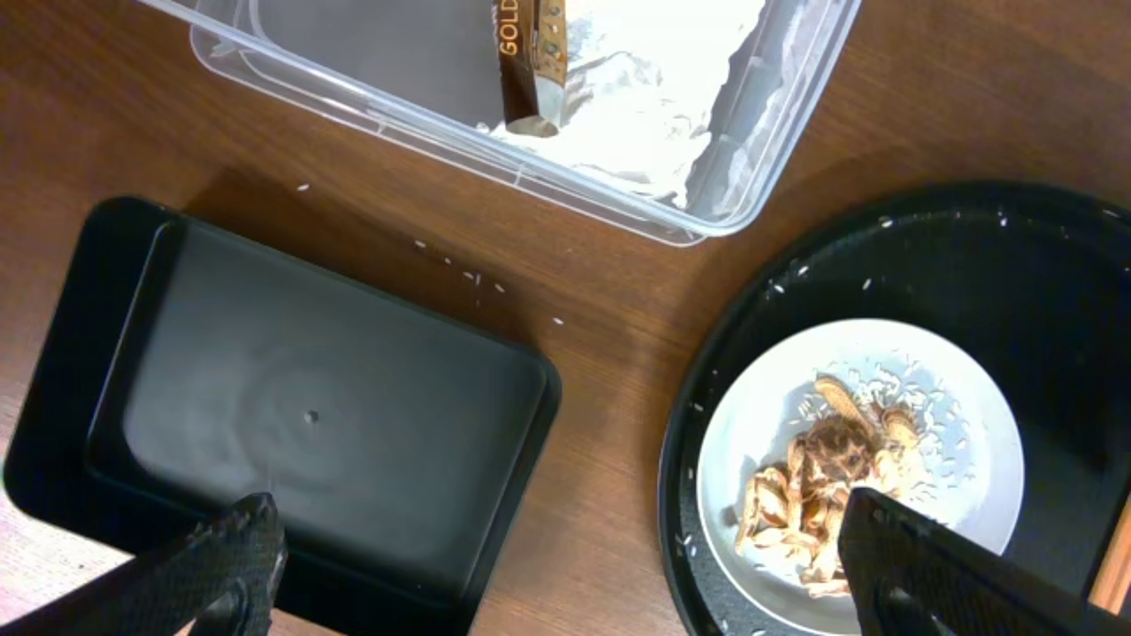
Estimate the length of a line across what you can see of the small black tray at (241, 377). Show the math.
Real span ≈ 27.7 cm
Edges: (46, 342), (511, 517)
Span in the image = √((511 − 46)² + (517 − 342)²) = 497 px
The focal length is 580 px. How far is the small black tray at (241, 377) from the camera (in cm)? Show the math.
Distance from the camera = focal length × real span ÷ span in the image = 580 × 27.7 ÷ 497 = 32.3 cm
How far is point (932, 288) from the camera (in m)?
0.341
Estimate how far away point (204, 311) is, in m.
0.345
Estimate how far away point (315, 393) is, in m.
0.347
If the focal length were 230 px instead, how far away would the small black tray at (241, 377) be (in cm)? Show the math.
Distance from the camera = focal length × real span ÷ span in the image = 230 × 27.7 ÷ 497 = 12.8 cm
